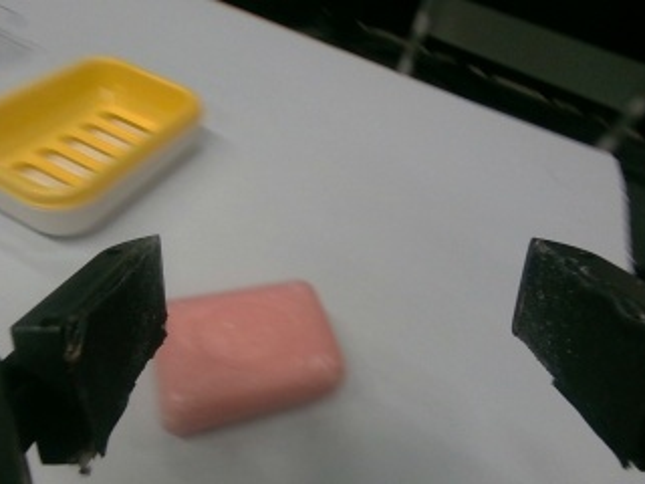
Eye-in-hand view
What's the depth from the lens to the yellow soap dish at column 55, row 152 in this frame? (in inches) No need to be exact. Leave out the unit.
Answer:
10
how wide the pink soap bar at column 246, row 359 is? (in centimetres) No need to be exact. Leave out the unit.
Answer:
7
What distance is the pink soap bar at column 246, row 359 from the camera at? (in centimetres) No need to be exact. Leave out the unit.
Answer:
17
